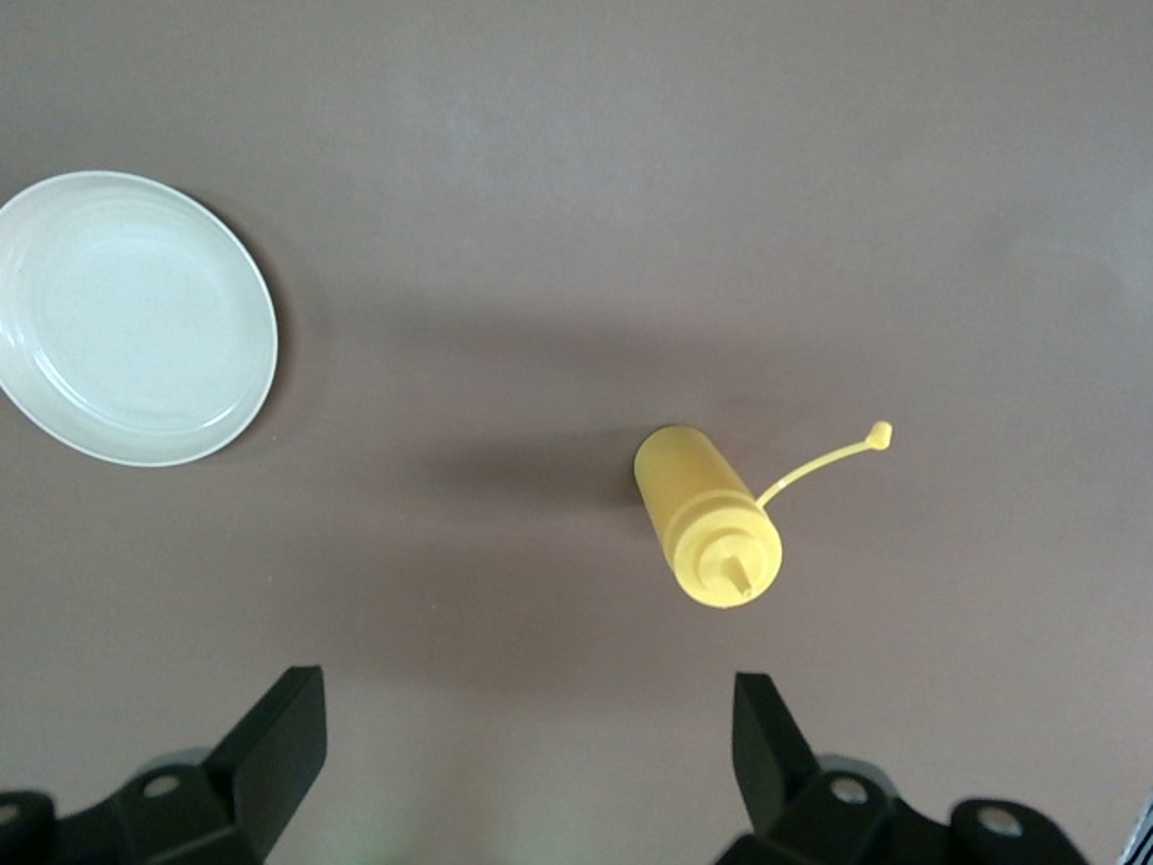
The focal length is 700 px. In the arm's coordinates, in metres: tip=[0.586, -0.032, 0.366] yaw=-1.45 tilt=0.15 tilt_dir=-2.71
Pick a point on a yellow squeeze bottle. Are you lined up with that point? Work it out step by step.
Yellow squeeze bottle: pixel (717, 536)
Spot straight below the gripper: (537, 388)
Gap right in the image ≈ 0.097 m
Gap up in the image ≈ -0.053 m
Image right, in the arm's axes = (cos(yaw), sin(yaw)) = (cos(-1.45), sin(-1.45)) = (0.121, -0.993)
Image up, in the arm's axes = (-sin(yaw), cos(yaw)) = (0.993, 0.121)
Move = gap right × image right + gap up × image up = 0.097 × (0.121, -0.993) + (-0.053) × (0.993, 0.121) = (-0.041, -0.103) m
Target = tip + move = (0.586, -0.032) + (-0.041, -0.103) = (0.545, -0.135) m
Distance to move = √((-0.041)² + (-0.103)²) = 0.111 m
Lined up (within 0.02 m)? 0.111 ≥ 0.02, so no
